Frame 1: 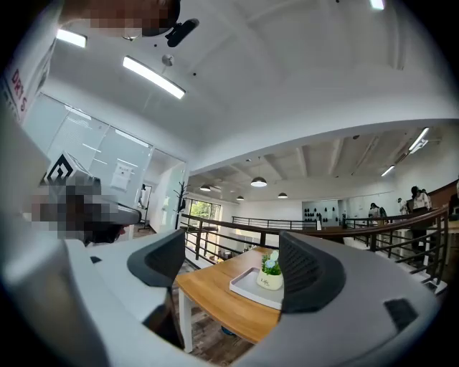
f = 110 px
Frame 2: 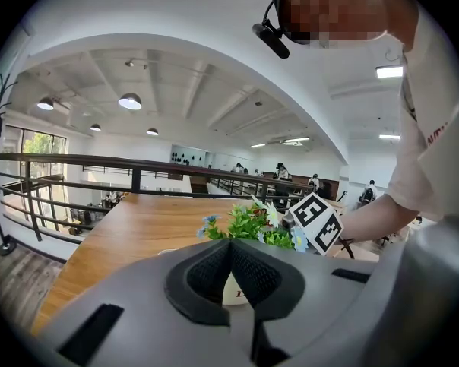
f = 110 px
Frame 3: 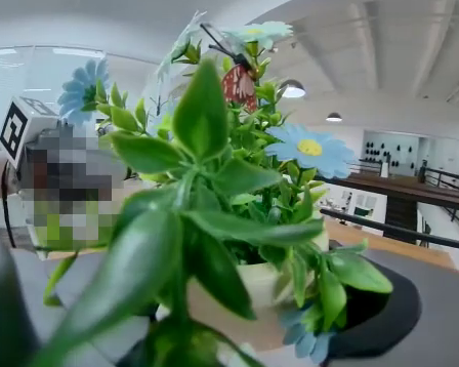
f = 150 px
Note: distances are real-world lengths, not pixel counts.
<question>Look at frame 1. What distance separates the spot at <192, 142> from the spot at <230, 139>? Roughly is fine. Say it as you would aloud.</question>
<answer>five feet</answer>
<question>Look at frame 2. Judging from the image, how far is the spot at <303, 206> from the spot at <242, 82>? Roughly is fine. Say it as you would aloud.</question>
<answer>thirteen feet</answer>
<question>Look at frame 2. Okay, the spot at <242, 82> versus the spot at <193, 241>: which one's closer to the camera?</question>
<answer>the spot at <193, 241></answer>
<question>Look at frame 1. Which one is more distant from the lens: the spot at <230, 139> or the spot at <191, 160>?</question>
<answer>the spot at <191, 160></answer>
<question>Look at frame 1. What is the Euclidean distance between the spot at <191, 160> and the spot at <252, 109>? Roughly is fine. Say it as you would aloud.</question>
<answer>seven feet</answer>
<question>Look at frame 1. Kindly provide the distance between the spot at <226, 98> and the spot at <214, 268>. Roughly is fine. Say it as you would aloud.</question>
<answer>ten feet</answer>
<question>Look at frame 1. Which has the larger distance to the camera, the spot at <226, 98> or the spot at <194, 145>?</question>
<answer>the spot at <194, 145></answer>
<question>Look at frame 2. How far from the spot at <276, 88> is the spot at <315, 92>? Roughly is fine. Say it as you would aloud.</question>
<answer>four feet</answer>
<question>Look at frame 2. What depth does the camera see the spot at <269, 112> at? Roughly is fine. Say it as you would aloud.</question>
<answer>twelve feet</answer>
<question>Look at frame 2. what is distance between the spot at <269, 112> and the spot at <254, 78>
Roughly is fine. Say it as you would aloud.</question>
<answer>eleven feet</answer>
